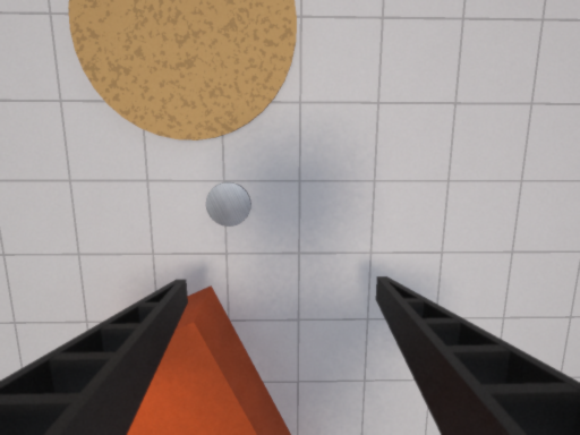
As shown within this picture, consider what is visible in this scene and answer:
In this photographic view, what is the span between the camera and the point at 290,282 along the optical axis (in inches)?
6.92

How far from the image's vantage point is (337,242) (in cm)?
17.2

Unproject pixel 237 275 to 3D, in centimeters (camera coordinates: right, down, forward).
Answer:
(-2.5, 2.8, 17.4)

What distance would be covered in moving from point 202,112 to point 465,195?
0.408 feet

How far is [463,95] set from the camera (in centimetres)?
16.0

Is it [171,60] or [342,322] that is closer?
[171,60]

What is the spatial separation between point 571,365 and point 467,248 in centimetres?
8.8

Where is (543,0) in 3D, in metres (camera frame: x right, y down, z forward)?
(0.106, -0.091, 0.154)

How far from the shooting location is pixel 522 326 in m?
0.184

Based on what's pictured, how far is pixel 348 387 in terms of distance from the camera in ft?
0.618

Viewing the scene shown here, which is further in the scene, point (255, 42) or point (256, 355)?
point (256, 355)

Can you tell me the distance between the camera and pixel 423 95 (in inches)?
6.30

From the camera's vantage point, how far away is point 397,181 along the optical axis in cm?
16.7

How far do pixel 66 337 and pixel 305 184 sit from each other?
13.8 cm

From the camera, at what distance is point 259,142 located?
0.532 ft

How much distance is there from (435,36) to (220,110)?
9.7 centimetres
